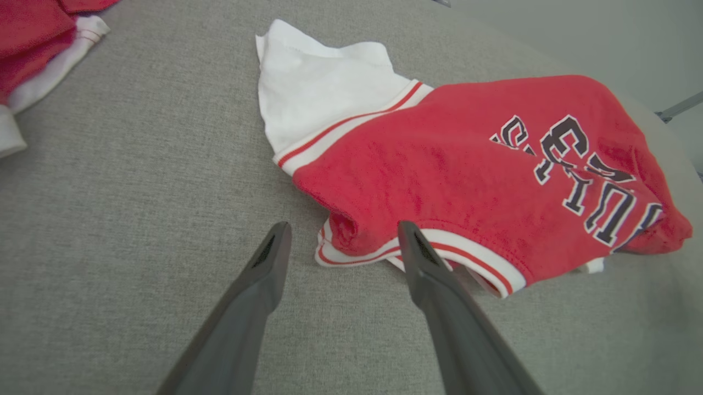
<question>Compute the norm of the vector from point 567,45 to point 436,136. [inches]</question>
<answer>It comes to 33.8 inches.</answer>
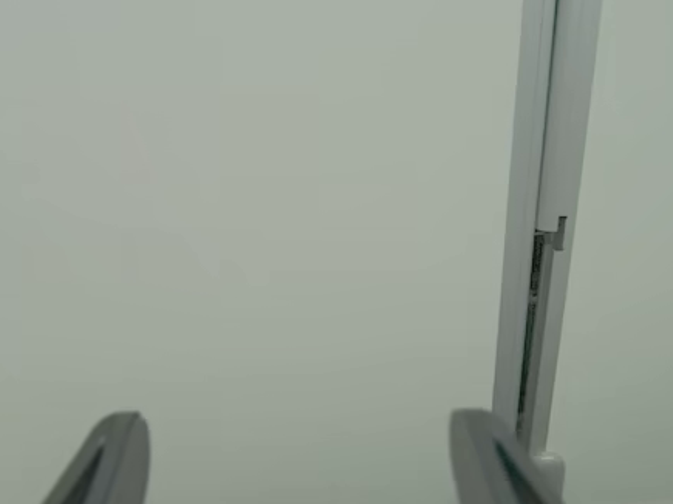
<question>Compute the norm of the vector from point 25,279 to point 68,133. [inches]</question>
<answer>It comes to 5.8 inches.</answer>
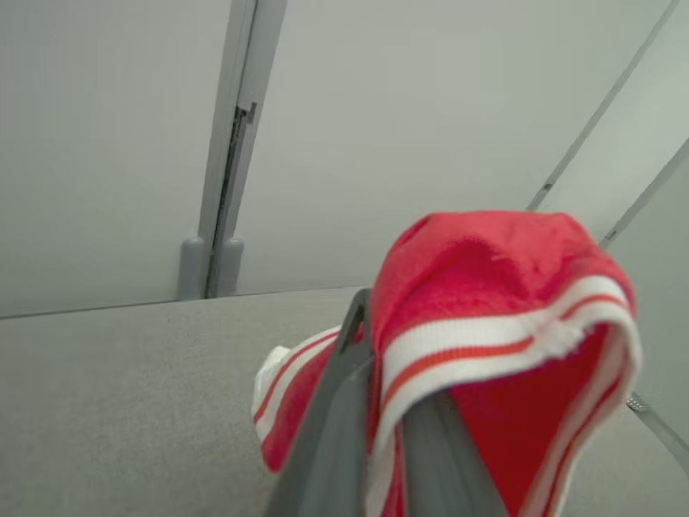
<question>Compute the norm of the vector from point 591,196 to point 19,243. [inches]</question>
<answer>It comes to 60.3 inches.</answer>
